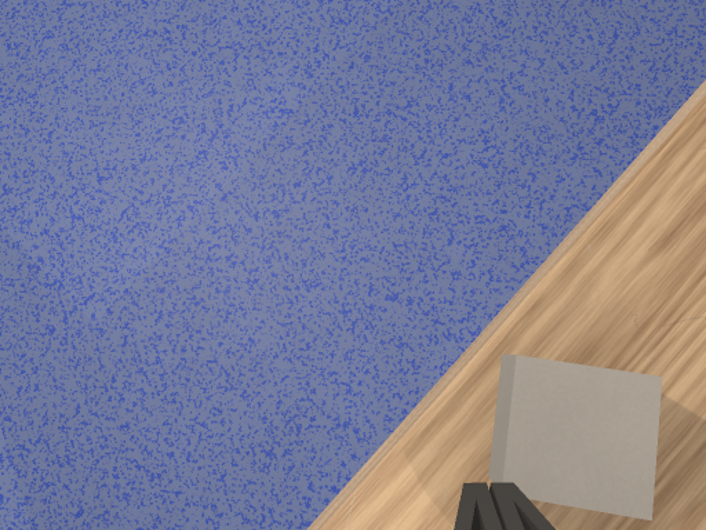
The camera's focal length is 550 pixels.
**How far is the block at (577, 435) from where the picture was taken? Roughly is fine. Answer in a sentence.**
From the lens, the block at (577, 435) is about 106 mm away.

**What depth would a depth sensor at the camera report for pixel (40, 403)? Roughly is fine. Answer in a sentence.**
The picture puts pixel (40, 403) at a depth of 774 mm.

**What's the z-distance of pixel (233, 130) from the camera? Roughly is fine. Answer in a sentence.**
Looking through the camera, pixel (233, 130) is about 812 mm away.

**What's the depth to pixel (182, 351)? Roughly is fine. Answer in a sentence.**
Pixel (182, 351) lies at roughly 769 mm from the camera.

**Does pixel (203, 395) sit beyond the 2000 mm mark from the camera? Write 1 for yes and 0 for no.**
0

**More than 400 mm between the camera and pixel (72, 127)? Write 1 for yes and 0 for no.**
1

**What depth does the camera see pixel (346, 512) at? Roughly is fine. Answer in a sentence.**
The depth of pixel (346, 512) is 123 mm.

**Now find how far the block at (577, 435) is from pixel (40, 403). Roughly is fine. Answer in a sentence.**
The actual distance between pixel (40, 403) and the block at (577, 435) is close to 843 mm.

